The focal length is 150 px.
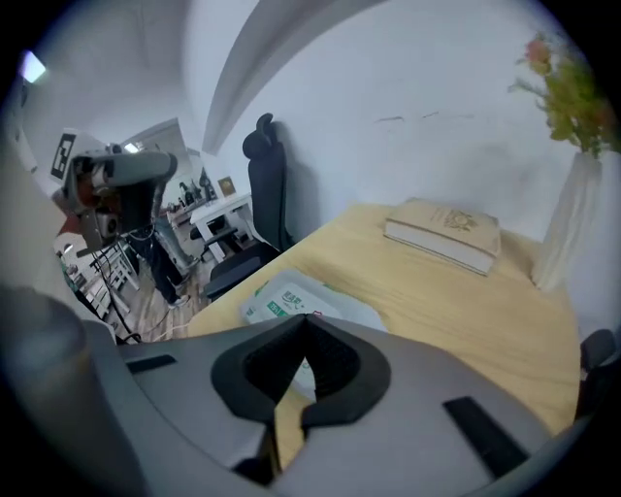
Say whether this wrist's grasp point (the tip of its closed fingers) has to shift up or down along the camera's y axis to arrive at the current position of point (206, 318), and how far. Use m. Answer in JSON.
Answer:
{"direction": "down", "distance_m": 0.096}

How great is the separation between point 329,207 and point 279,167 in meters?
0.271

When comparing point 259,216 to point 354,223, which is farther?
point 259,216

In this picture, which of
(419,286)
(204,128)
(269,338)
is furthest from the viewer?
(204,128)

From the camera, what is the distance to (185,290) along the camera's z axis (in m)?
1.642

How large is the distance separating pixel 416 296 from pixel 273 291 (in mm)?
213

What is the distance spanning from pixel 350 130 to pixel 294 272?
45.4 centimetres

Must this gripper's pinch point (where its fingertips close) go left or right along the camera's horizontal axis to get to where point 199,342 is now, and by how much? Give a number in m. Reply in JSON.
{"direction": "left", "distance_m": 0.047}

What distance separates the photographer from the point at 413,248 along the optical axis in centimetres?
25.9

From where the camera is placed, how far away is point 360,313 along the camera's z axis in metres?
0.156

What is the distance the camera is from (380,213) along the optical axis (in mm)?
407

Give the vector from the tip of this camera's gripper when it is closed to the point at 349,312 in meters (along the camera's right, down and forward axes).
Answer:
(0.053, 0.024, 0.051)

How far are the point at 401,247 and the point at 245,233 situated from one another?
2.351 meters

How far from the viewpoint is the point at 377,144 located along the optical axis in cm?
34.8

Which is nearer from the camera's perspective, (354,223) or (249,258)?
(354,223)

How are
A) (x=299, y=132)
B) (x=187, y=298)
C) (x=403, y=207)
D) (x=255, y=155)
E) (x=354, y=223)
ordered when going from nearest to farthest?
(x=403, y=207) → (x=354, y=223) → (x=299, y=132) → (x=255, y=155) → (x=187, y=298)

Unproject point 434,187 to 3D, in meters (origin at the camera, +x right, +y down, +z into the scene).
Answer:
(0.321, -0.149, 0.297)

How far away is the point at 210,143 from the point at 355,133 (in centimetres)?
190.9

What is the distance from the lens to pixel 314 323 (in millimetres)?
93

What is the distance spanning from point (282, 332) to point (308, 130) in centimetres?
65.2

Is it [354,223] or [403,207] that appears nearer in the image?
[403,207]

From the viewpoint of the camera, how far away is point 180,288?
67.26 inches

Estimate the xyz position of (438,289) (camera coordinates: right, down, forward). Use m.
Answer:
(0.195, 0.067, 0.176)

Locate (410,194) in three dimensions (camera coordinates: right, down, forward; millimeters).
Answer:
(287, -145, 357)

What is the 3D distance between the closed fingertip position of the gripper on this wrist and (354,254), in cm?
21.6

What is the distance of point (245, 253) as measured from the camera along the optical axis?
3.268 feet

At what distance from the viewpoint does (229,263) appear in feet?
3.065
